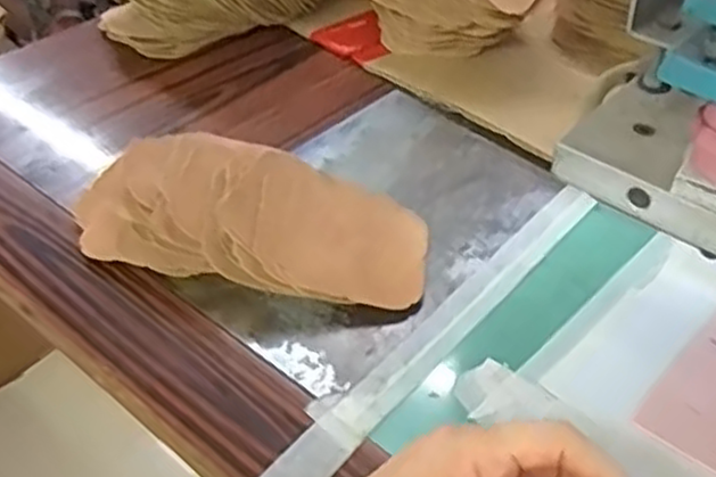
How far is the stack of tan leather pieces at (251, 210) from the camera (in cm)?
45.8
